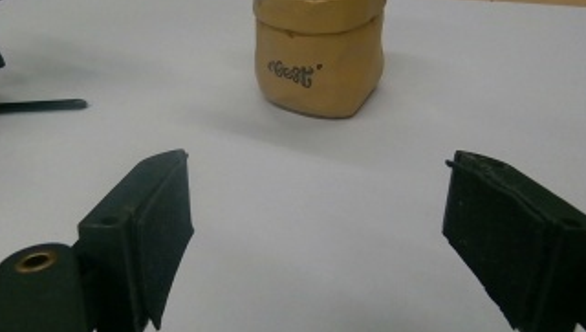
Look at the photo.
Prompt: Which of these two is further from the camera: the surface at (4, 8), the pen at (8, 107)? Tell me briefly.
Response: The more distant is the surface at (4, 8).

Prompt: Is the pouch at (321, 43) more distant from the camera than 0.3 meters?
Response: No.

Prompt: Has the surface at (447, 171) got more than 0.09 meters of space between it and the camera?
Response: Yes.

